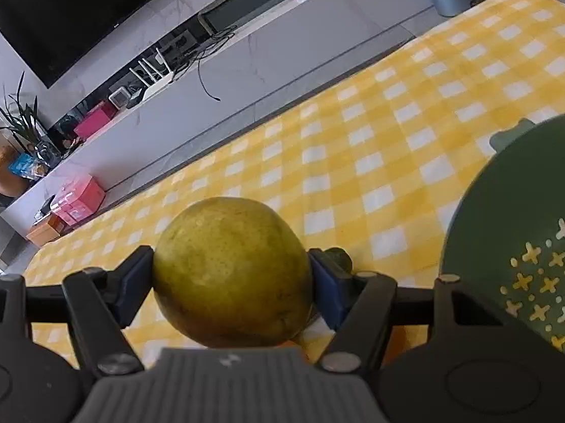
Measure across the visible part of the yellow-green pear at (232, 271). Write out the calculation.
True size: about 5.2 cm
Edges: (153, 273), (311, 270)
Size in pixels = sqrt((311 - 153)^2 + (273 - 270)^2) = 158 px
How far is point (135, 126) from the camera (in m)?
1.894
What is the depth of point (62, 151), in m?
2.263
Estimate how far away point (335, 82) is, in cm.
148.4
